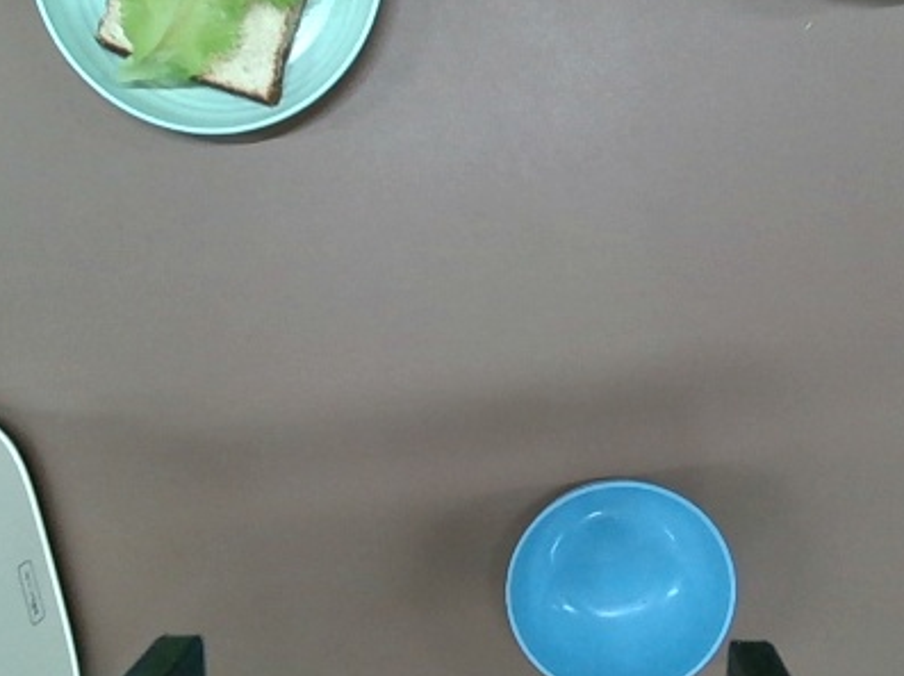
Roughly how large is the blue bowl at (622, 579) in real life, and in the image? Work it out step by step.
Actual size ≈ 13.3 cm
Edge pixels: (541, 670), (700, 511)
Apparent size = sqrt((700 - 541)^2 + (670 - 511)^2) = 225 px
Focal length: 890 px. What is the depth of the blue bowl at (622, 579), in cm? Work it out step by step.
Distance = focal length * actual size / apparent size = 890 * 13.3 / 225 = 52.6 cm
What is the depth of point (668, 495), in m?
0.536
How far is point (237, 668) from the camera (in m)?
0.570
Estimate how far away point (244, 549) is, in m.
0.559
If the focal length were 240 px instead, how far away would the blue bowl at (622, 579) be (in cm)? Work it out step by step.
Distance = focal length * actual size / apparent size = 240 * 13.3 / 225 = 14.2 cm
